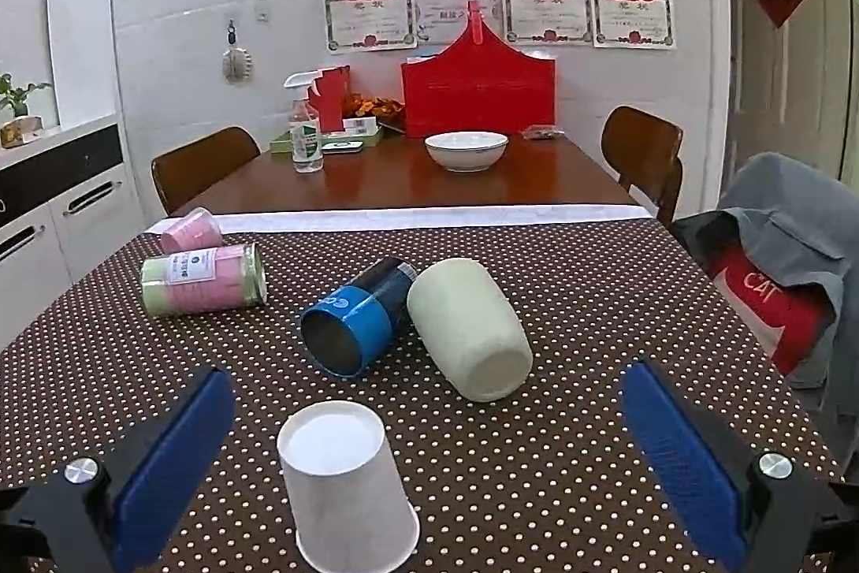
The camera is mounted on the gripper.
### To centre the pink cup at (x=190, y=230), which direction would be productive to pan, left or right?
(A) left
(B) right
(A) left

### In image pixels, stepping by dx = x of the pink cup at (x=190, y=230) minus x of the white paper cup at (x=351, y=496) moves you which way, left or right?
(A) left
(B) right
(A) left

### The arm sets a ruler down so it separates the pale green cup at (x=470, y=327) from the pink-and-green jar. Which side of the ruler is the pink-and-green jar on in the image, left or right?
(A) right
(B) left
(B) left

### If the true camera distance of the white paper cup at (x=351, y=496) were mistakenly recorded as the distance of the pink cup at (x=190, y=230), would the recorded value for the pink cup at (x=190, y=230) be too low or too high?
(A) too low
(B) too high
(A) too low

### To avoid crossing, the arm entering from the image's right edge should take which object, the pink-and-green jar or the pale green cup at (x=470, y=327)?
(A) the pink-and-green jar
(B) the pale green cup
(B) the pale green cup

### To crop the pink-and-green jar out of the photo while keeping the white paper cup at (x=351, y=496), which edge should you trim from: top or bottom?
(A) bottom
(B) top
(B) top

